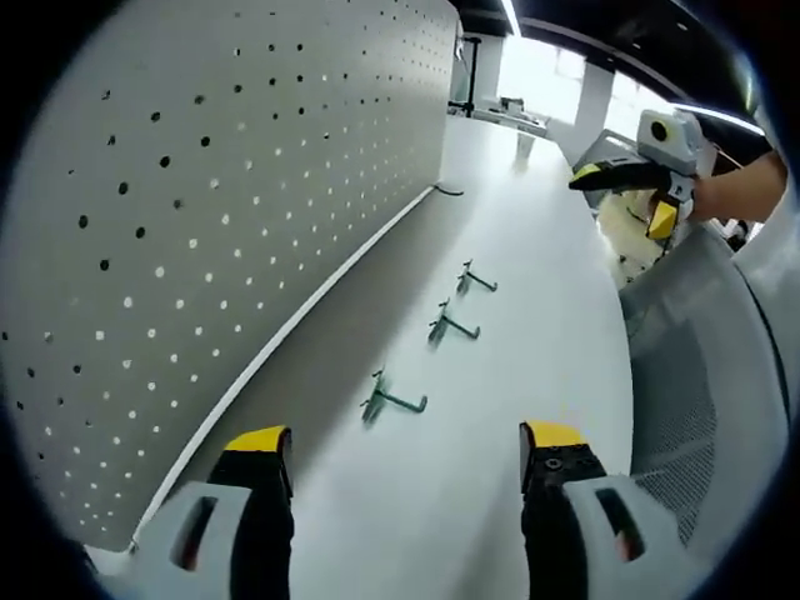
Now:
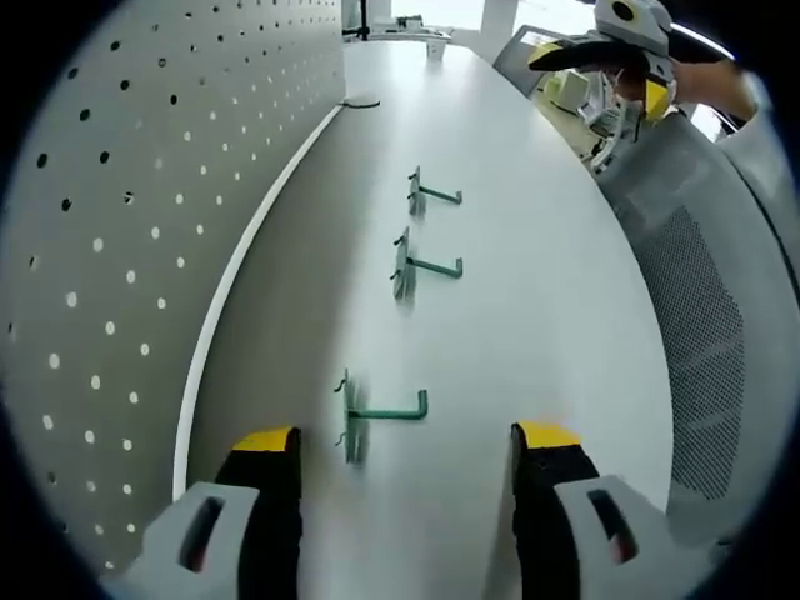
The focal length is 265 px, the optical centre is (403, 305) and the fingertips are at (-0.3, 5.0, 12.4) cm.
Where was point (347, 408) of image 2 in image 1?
[376, 388]
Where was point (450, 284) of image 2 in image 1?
[468, 341]
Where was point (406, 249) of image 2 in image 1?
[444, 311]
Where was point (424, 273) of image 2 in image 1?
[452, 329]
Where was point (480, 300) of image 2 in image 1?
[488, 356]
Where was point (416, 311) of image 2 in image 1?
[439, 352]
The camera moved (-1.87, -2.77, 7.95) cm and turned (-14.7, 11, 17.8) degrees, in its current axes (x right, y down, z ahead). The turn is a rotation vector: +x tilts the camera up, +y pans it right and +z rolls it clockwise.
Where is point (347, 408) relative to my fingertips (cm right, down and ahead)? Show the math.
Same point in image 1: (376, 388)
Lens distortion: small
With the camera's turn undone = (376, 388) rotated by (14.7, -11, -17.8) degrees = (342, 332)
Parallax in y = 332 - 408 = -76 px
Pixels from centre = 332 - 305 = 27 px
Depth = (focal length · move down - pixels from centre · move ahead) / parallax = (265 · (-2.77) - 27 · 7.95) / (-76) = (-734.05 - 214.65) / (-76) = -948.7 / (-76) = 12.5 cm
Right of the camera ≈ -2.9 cm
Down from the camera ≈ 5.2 cm
From the fingertips = (right, down, depth) - fingertips = (-2.9, 5.2, 12.5) - (-0.3, 5.0, 12.4) = (-2.6, 0.2, 0.1) cm
Between the fingers? maybe
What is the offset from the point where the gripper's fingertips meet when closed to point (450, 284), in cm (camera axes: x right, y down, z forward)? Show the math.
Same point in image 1: (468, 341)
Lens distortion: small
With the camera's turn undone = (468, 341) rotated by (14.7, -11, -17.8) degrees = (414, 260)
Parallax in x = 414 - 450 = -36 px
Pixels from centre = 414 - 403 = 11 px
Depth = (focal length · move right - pixels from centre · move ahead) / parallax = (265 · (-1.87) - 11 · 7.95) / (-36) = (-495.55 - 87.45) / (-36) = -583 / (-36) = 16.2 cm
Right of the camera = (x - centre x) · depth / focal length = (450 - 403) · 16.2 / 265 = 2.9 cm
Down from the camera = (y - centre y) · depth / focal length = (284 - 305) · 16.2 / 265 = -1.3 cm
From the fingertips = (right, down, depth) - fingertips = (2.9, -1.3, 16.2) - (-0.3, 5.0, 12.4) = (3.2, -6.3, 3.8) cm
Between the fingers? no
